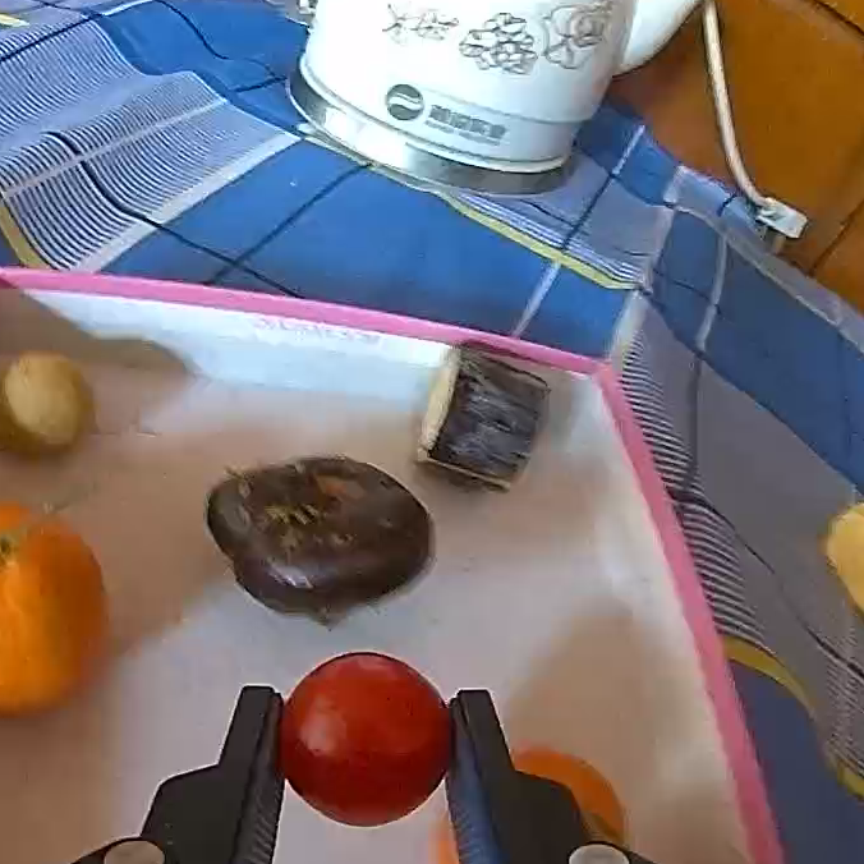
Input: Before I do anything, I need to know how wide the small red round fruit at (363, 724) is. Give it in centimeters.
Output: That'd be about 2.4 centimeters.
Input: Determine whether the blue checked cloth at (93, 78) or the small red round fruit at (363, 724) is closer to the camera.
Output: The small red round fruit is closest.
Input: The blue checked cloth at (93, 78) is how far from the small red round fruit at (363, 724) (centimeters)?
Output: Looks like 32.3 centimeters.
